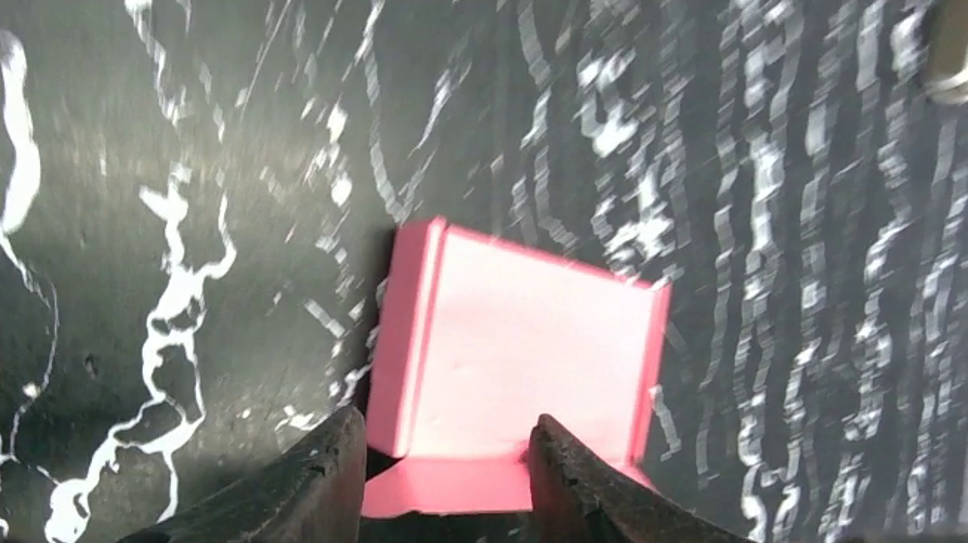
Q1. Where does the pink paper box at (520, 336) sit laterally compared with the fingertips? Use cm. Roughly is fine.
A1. Right by 3 cm.

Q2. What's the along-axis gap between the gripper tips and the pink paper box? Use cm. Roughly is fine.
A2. 7 cm.

